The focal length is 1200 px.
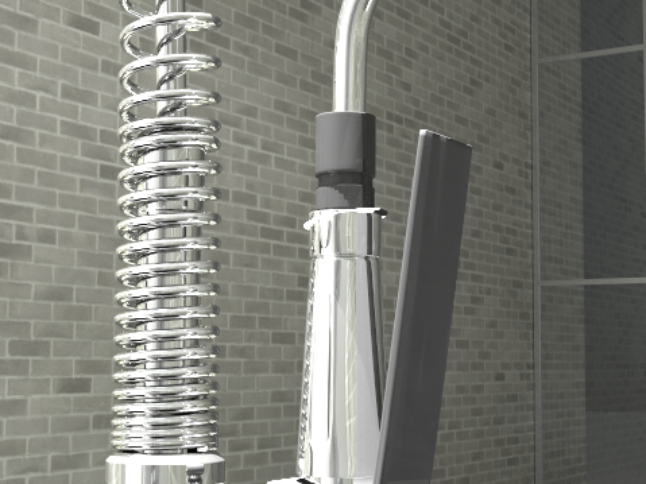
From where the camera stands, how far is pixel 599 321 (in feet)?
33.1

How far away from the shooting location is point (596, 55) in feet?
33.8

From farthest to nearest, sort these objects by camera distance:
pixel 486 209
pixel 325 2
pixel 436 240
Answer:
pixel 486 209 > pixel 325 2 > pixel 436 240

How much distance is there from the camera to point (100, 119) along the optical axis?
5916 mm

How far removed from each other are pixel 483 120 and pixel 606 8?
1632 millimetres

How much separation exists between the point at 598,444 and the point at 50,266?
5.89 meters

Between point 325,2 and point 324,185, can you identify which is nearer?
point 324,185

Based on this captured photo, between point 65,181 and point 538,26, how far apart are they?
6064 mm

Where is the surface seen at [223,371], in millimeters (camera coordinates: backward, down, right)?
(-6649, 720, -554)

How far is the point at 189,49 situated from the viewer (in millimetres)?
6537

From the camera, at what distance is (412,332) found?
0.32 meters

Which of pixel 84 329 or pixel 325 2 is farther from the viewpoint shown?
pixel 325 2

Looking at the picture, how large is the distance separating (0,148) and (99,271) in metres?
0.82

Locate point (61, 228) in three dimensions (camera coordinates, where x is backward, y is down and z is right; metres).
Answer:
(-5.66, -0.06, -1.23)

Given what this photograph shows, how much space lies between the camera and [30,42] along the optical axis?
218 inches

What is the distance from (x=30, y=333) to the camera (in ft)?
17.9

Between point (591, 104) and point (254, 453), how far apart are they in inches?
196

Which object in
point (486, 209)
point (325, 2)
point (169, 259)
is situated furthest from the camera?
point (486, 209)

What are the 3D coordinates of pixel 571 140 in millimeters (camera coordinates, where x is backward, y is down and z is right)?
(-10359, -878, 2156)

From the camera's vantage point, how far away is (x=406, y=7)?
869cm

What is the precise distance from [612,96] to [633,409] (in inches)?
104

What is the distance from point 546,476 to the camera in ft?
33.5

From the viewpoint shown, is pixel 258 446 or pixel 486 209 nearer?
pixel 258 446
